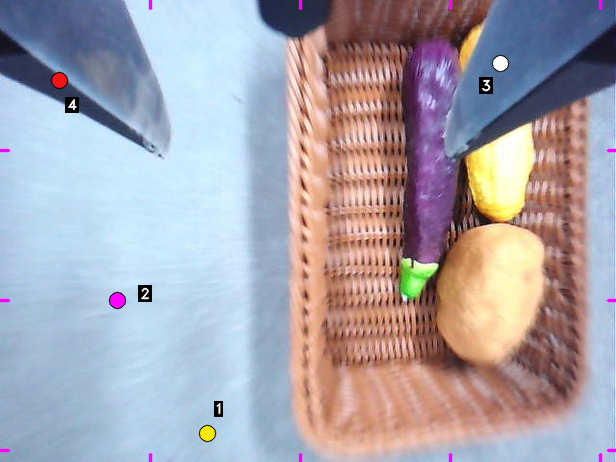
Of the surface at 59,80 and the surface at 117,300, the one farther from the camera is the surface at 117,300.
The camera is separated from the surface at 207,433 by 30 centimetres.
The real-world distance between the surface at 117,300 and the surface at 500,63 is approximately 27 centimetres.
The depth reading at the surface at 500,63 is 8 centimetres.
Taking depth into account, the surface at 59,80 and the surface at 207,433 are 28 centimetres apart.
